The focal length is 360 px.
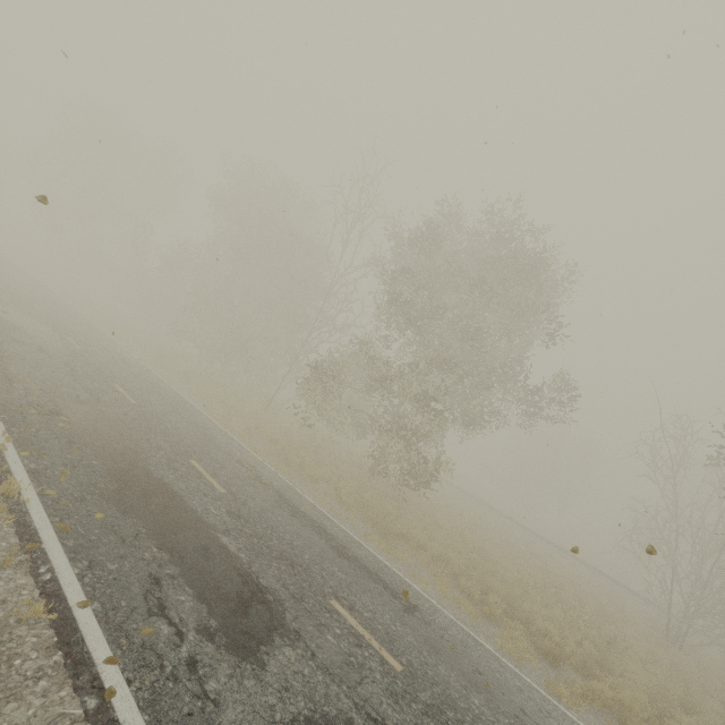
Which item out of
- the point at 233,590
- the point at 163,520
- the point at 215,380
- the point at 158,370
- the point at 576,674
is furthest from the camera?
the point at 215,380

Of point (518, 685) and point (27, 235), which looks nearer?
point (518, 685)

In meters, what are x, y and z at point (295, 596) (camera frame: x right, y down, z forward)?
(-1.11, 3.86, 5.98)

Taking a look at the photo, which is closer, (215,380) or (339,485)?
(339,485)

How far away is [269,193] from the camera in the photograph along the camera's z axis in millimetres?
31281

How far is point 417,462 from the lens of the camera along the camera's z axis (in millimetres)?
16453

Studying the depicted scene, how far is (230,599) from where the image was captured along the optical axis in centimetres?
518

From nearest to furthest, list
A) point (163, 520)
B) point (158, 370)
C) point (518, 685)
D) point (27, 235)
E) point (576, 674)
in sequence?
point (163, 520)
point (518, 685)
point (576, 674)
point (158, 370)
point (27, 235)

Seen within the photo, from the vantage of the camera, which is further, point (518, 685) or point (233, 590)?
point (518, 685)

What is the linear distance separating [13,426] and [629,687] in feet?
52.7

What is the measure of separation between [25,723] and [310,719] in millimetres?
2644

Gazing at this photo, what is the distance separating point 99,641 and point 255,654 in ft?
5.74

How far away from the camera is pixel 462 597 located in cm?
1059

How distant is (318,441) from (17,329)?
14.0m

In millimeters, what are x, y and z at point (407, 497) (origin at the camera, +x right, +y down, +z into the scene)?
(2311, 6990, 18719)

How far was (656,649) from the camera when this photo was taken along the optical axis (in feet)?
50.8

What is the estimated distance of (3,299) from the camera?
15.1 metres
